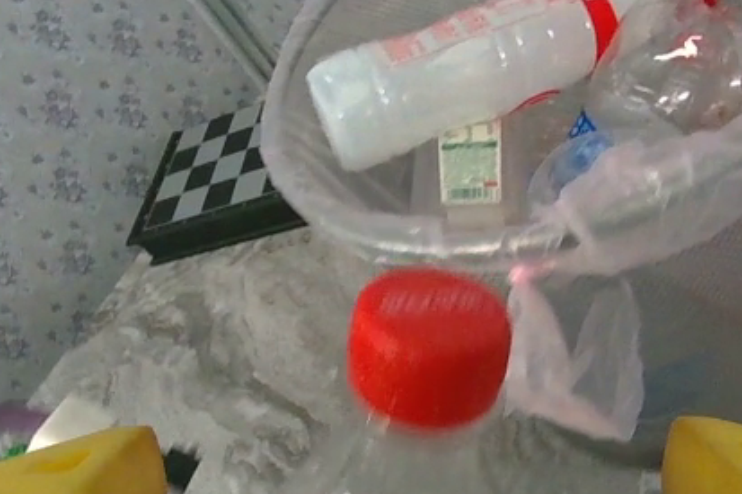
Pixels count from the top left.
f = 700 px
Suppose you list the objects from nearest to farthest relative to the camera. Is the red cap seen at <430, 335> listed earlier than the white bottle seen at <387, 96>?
yes
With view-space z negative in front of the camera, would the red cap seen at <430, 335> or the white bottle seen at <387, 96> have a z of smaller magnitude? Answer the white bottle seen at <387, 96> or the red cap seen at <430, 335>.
the red cap
